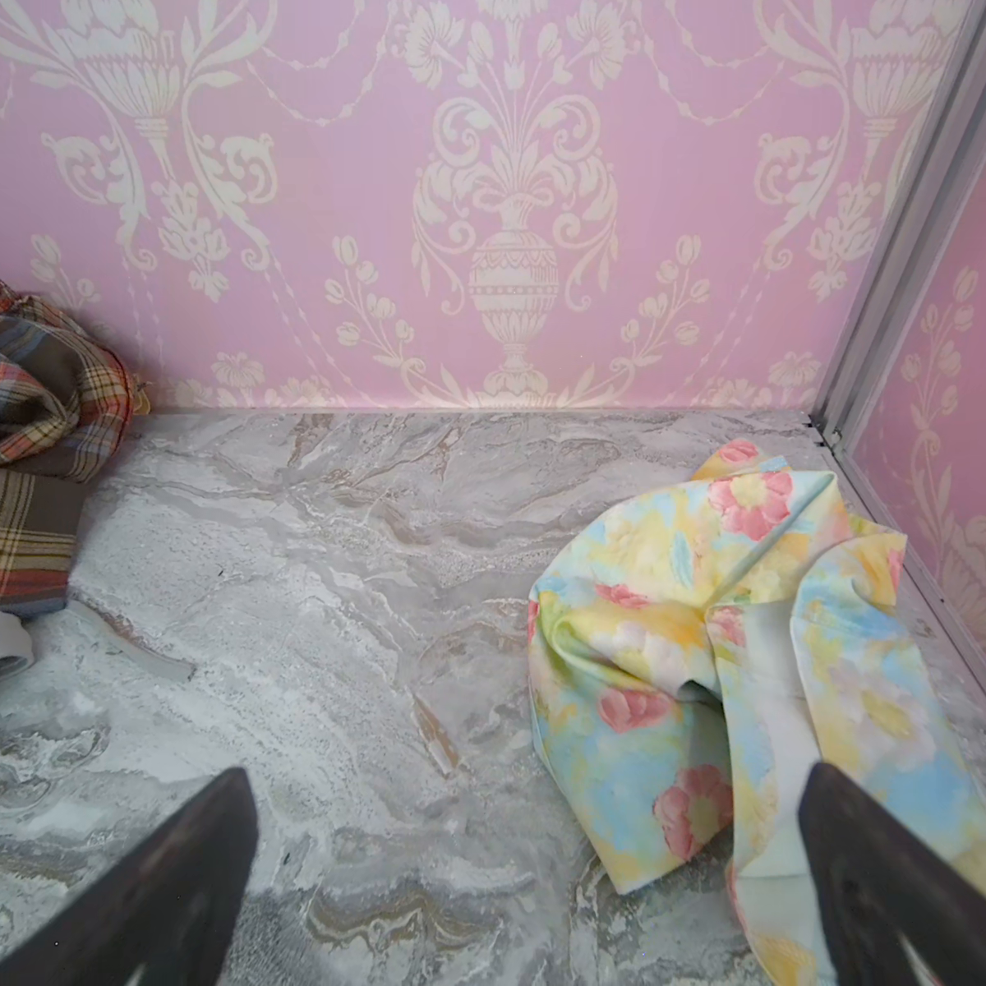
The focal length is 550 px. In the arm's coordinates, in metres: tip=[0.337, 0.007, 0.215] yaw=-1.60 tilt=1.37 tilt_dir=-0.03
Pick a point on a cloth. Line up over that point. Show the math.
Cloth: at (712, 615)
Spot straight below the gripper: below the image
Gap right in the image ≈ 0.106 m
Gap up in the image ≈ 0.149 m
Image right, in the arm's axes = (cos(yaw), sin(yaw)) = (cos(-1.60), sin(-1.60)) = (-0.029, -1.000)
Image up, in the arm's axes = (-sin(yaw), cos(yaw)) = (1.000, -0.029)
Move = gap right * image right + gap up * image up = 0.106 * (-0.029, -1.000) + 0.149 * (1.000, -0.029) = (0.146, -0.110) m
Target = tip + move = (0.337, 0.007) + (0.146, -0.110) = (0.483, -0.103) m
Distance to move = sqrt(0.146^2 + (-0.110)^2) = 0.183 m
Already lined up (within 0.02 m)? 0.183 >= 0.02, so no
